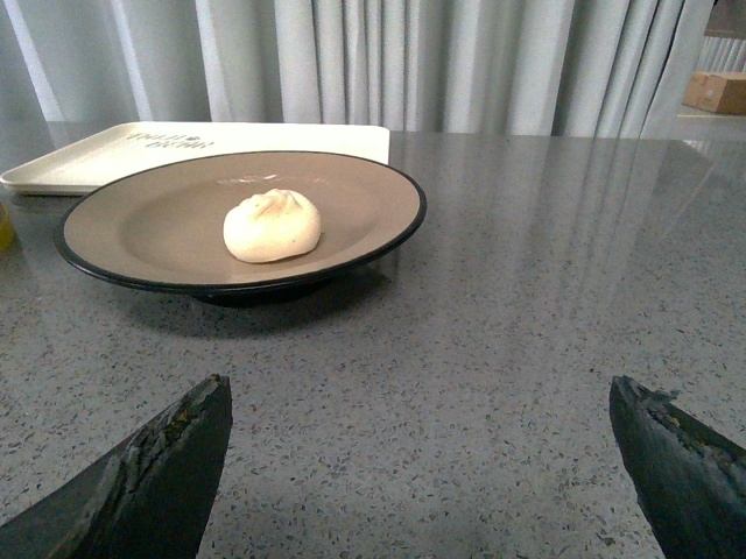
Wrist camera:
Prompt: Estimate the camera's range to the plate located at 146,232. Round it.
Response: The plate located at 146,232 sits about 31 cm away.

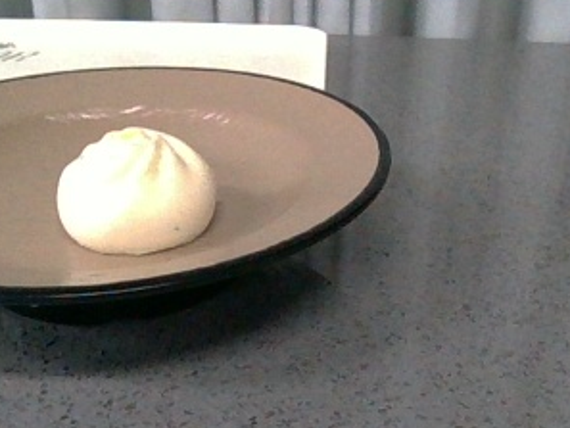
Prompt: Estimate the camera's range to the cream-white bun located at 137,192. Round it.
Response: The cream-white bun located at 137,192 sits about 27 cm away.

